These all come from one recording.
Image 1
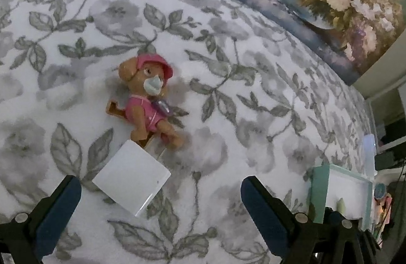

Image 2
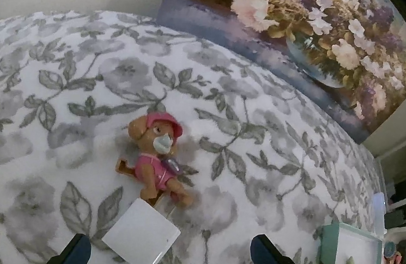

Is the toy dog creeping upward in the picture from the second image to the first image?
yes
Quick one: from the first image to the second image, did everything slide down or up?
down
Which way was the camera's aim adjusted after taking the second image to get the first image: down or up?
down
